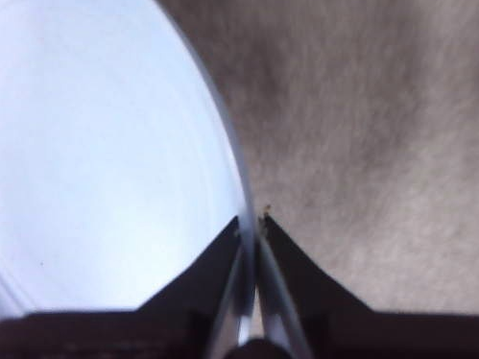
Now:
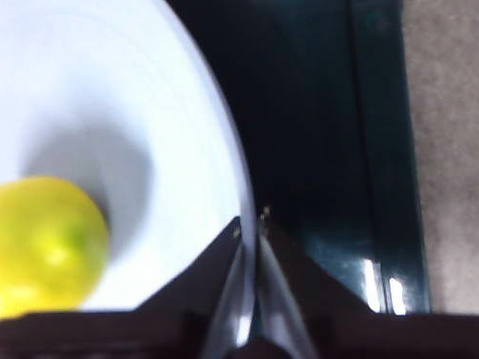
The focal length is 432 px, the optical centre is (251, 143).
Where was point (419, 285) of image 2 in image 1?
out of view
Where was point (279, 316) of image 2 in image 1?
on the gripper
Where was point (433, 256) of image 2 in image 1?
out of view
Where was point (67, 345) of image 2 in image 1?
on the gripper
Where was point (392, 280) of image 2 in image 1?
out of view
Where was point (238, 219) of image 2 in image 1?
on the gripper
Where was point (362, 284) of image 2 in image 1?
out of view
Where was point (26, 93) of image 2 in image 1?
out of view
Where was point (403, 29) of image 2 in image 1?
out of view
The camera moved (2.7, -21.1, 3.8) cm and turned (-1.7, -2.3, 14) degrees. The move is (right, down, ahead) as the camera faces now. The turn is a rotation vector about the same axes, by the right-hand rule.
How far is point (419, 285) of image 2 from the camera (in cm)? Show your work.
Same point in image 1: out of view, so can't triangulate
Depth by eye ≈ 12.2 cm
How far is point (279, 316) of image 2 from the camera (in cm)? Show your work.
Same point in image 1: it moves with the camera, so can't triangulate
Depth by eye ≈ 9.6 cm
